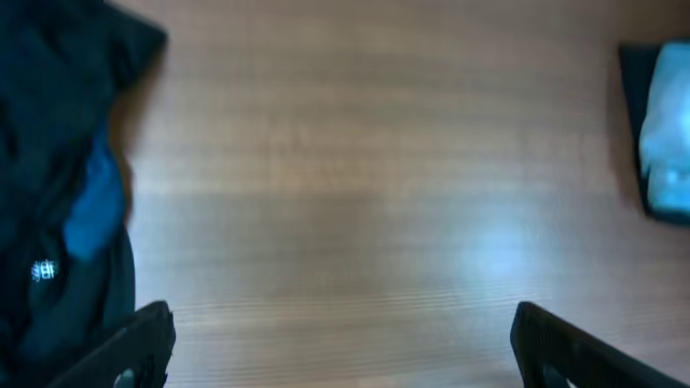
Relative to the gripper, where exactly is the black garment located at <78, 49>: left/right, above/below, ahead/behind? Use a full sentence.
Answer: Measured from the fingertips in the gripper frame, the black garment located at <78, 49> lies 0.26 m to the left, 0.05 m up and 0.29 m forward.
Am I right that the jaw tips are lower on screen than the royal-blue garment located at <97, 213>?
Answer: Yes.
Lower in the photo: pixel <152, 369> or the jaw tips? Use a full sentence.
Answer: Pixel <152, 369> is lower in the photo.
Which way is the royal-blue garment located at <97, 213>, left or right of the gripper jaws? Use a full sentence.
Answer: From the hand's current position, the royal-blue garment located at <97, 213> is to the left.
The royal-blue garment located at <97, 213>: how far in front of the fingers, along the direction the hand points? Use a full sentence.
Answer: Looking down the gripper's axis, the fingertips are behind the royal-blue garment located at <97, 213> by 0.23 m.
